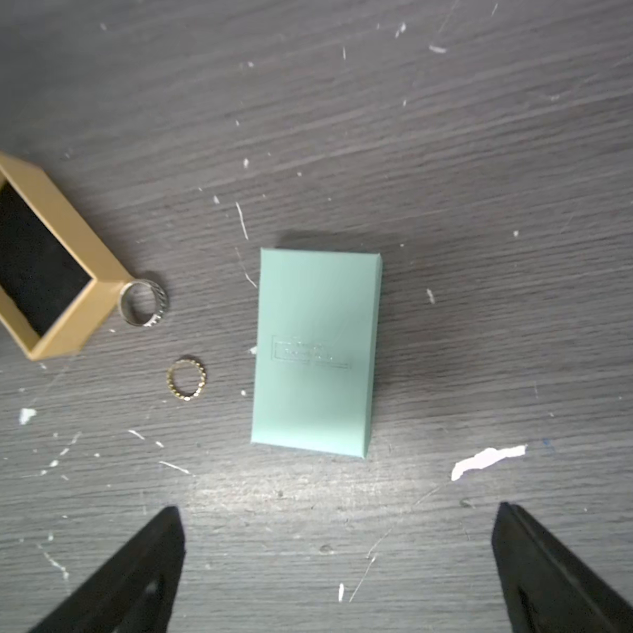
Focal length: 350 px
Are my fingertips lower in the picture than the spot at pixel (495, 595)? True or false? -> False.
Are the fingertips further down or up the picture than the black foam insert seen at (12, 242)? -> The fingertips are further down in the picture.
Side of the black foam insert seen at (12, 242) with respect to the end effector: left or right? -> The answer is left.
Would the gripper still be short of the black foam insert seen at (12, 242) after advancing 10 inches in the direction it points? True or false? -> false
